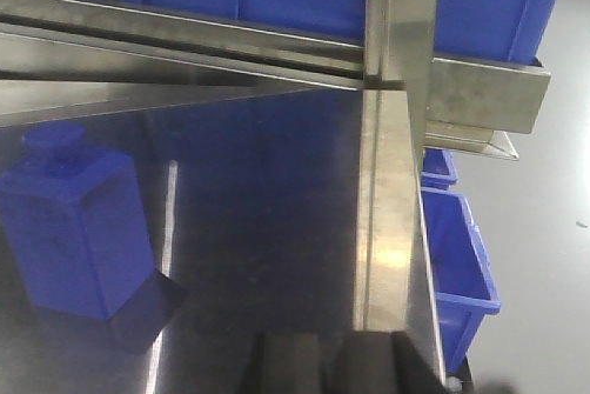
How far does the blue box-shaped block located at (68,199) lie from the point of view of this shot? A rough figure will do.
0.25m
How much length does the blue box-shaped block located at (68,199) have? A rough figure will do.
0.09m
